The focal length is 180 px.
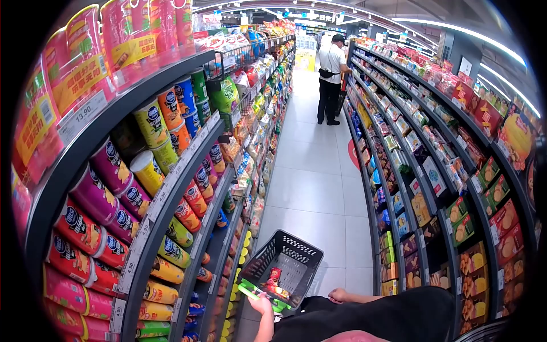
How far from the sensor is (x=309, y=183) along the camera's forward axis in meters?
2.001

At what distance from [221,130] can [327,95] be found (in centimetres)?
258.3

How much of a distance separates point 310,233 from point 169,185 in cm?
153.4

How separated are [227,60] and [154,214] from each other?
21.47 inches

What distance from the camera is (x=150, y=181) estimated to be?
0.330m

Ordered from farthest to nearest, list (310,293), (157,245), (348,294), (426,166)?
(310,293)
(426,166)
(348,294)
(157,245)

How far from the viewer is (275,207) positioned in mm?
1788

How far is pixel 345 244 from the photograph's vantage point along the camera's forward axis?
5.287 feet

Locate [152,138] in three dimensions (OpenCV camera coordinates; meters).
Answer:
(-0.298, -0.091, 0.325)

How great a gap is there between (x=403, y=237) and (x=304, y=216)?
101.3 centimetres

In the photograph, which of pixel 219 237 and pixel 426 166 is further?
pixel 426 166

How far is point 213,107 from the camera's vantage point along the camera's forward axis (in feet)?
2.274

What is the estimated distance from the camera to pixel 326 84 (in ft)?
7.903

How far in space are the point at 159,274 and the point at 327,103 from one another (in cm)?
308.8

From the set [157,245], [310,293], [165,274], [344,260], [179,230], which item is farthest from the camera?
[344,260]

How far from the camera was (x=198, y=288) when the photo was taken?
2.200 ft

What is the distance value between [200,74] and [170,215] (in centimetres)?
43.0

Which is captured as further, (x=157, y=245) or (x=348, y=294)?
(x=348, y=294)

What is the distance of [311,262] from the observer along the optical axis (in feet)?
4.135

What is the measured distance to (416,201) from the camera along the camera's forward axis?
3.607ft

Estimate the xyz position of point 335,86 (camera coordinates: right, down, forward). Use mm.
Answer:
(884, -1438, 2410)

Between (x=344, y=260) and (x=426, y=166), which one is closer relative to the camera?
(x=426, y=166)

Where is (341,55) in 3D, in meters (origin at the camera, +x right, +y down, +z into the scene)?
(0.912, -1.799, 2.003)
